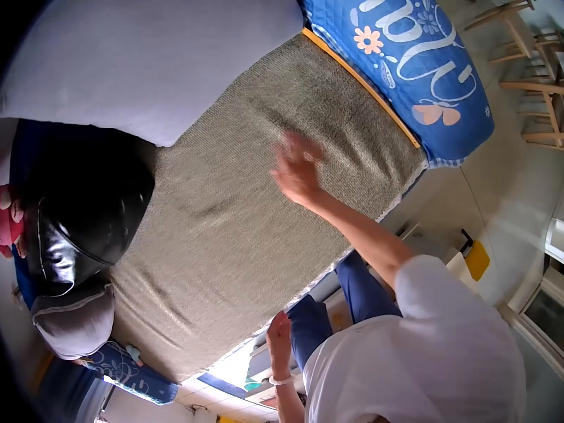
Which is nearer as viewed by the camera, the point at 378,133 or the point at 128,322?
the point at 378,133

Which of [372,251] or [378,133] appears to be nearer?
[372,251]

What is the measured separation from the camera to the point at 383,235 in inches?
13.21

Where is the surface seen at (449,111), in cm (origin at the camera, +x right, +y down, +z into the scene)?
(36.1, -22.5, 33.1)

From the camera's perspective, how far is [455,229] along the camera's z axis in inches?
42.87

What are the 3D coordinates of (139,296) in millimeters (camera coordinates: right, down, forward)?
(-560, 318, 651)

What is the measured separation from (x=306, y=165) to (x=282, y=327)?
14.46 inches

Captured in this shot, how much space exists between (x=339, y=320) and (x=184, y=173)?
117.2 cm

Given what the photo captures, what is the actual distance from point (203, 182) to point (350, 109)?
1.355 feet

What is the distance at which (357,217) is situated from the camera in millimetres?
388

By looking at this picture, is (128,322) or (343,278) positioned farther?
(128,322)

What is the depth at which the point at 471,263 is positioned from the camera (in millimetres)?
890

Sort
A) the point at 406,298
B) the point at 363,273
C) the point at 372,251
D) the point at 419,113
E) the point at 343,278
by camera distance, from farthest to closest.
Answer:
1. the point at 343,278
2. the point at 363,273
3. the point at 419,113
4. the point at 372,251
5. the point at 406,298

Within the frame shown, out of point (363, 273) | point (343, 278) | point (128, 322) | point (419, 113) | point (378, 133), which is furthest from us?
point (128, 322)

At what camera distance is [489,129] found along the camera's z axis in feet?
1.08

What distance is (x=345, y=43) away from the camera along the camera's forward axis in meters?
0.39

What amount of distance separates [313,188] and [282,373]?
1.350 feet

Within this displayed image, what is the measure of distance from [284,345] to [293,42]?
0.73 m

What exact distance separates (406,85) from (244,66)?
1.201 ft

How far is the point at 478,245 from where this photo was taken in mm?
849

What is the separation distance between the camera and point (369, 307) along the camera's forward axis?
512 millimetres

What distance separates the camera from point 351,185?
525mm

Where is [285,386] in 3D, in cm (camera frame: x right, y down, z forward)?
(-0.6, 37.9, 35.5)
